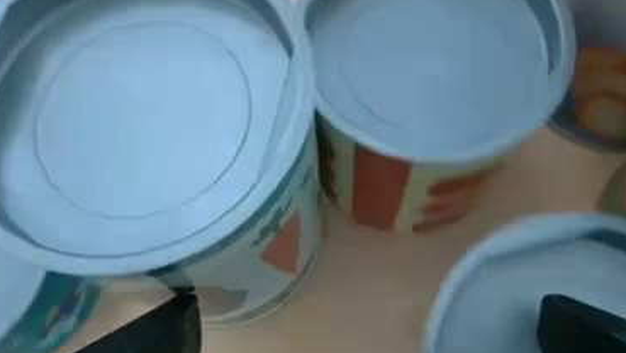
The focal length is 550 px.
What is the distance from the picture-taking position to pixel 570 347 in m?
0.092

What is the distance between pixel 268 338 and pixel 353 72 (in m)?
0.085

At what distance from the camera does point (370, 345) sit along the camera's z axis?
165 millimetres

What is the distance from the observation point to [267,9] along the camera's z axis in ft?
0.346

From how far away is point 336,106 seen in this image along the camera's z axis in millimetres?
131

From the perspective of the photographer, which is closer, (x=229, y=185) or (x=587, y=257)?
(x=229, y=185)

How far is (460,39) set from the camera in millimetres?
137

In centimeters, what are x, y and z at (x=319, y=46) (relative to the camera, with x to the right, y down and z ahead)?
(0.2, -3.2, 13.8)

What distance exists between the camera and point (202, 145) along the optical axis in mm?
101

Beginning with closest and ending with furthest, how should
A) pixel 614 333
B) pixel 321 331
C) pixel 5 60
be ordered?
1. pixel 614 333
2. pixel 5 60
3. pixel 321 331

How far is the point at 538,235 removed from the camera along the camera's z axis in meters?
0.117

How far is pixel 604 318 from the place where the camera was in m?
0.089

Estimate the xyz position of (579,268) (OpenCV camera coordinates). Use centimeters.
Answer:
(5.8, 2.0, 11.7)

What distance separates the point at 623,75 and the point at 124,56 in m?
0.125

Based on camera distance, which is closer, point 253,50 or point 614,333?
point 614,333

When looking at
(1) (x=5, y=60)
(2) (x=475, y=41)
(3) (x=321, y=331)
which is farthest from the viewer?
(3) (x=321, y=331)

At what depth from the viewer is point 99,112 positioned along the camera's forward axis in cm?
10.5

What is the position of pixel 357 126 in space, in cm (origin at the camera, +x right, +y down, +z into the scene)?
(1.0, -1.1, 12.8)

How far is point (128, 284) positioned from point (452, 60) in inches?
3.57

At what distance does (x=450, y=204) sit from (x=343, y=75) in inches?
1.86

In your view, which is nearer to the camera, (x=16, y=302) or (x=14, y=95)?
(x=14, y=95)

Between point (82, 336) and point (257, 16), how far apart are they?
11.8 centimetres
